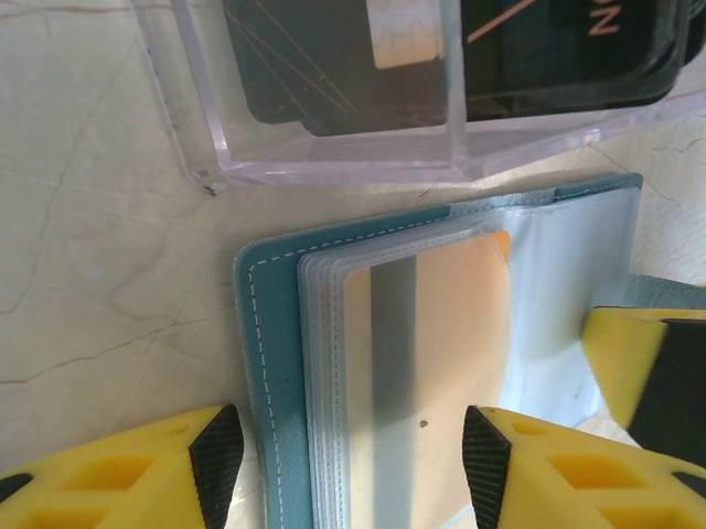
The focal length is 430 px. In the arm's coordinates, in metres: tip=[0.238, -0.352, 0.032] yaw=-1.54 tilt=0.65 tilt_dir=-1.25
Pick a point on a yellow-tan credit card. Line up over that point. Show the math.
Yellow-tan credit card: at (441, 364)
Going straight down, the gripper lands at: (347, 427)
Offset right in the image ≈ 0.028 m
Offset up in the image ≈ 0.006 m
Image right, in the arm's axes = (cos(yaw), sin(yaw)) = (cos(-1.54), sin(-1.54)) = (0.031, -1.000)
Image up, in the arm's axes = (-sin(yaw), cos(yaw)) = (1.000, 0.031)
Move = offset right * image right + offset up * image up = 0.028 * (0.031, -1.000) + 0.006 * (1.000, 0.031) = (0.007, -0.028) m
Target = tip + move = (0.238, -0.352) + (0.007, -0.028) = (0.245, -0.380) m
Length of the move = sqrt(0.007^2 + (-0.028)^2) = 0.029 m
Lined up to begin with (within 0.02 m)? 0.029 >= 0.02, so no
